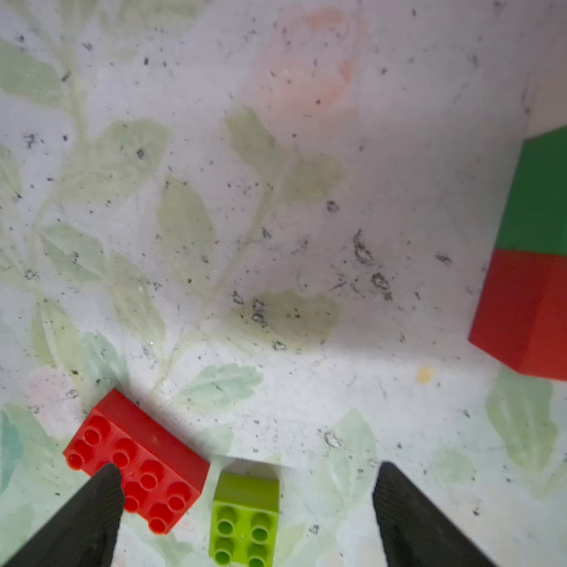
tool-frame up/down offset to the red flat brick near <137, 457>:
42 mm down
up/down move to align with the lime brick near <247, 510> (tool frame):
61 mm down
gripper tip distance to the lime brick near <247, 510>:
68 mm
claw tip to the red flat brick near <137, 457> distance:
78 mm
